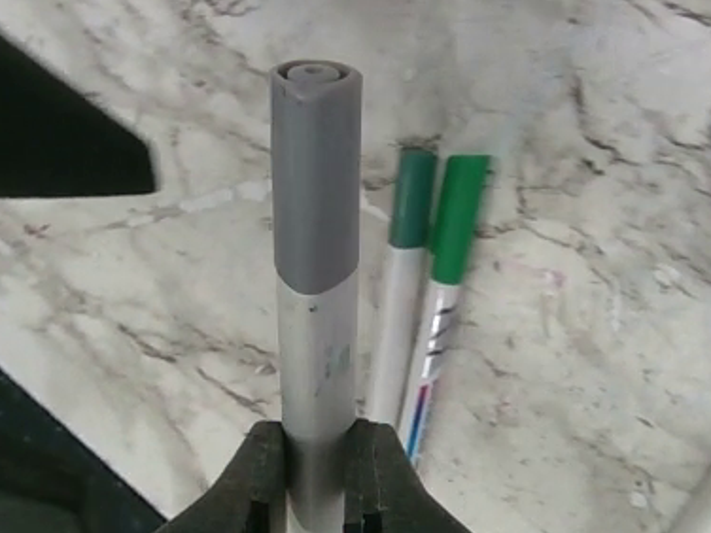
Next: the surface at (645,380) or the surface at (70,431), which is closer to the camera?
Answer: the surface at (645,380)
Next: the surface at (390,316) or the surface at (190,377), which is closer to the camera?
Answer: the surface at (390,316)
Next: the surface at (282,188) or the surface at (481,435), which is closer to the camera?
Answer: the surface at (282,188)
